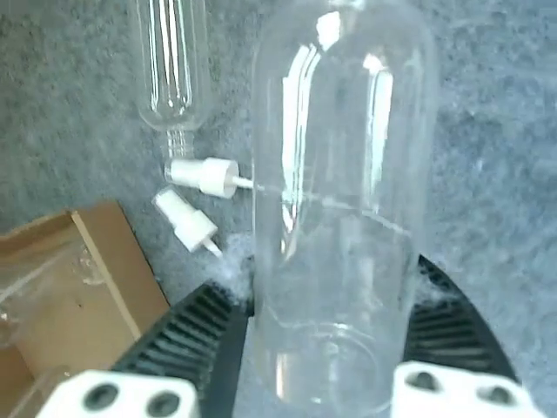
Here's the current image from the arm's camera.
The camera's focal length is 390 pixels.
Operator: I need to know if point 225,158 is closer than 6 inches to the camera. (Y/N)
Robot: N
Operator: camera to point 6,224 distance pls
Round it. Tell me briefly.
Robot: The camera sees point 6,224 at a depth of 11 inches.
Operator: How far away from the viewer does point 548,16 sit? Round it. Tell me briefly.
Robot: The scene depth at point 548,16 is 8 inches.
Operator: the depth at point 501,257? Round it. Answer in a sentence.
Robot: From the viewpoint of this photo, point 501,257 is 9 inches away.
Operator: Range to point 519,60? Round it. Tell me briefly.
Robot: The z-distance from the camera to point 519,60 is 8 inches.
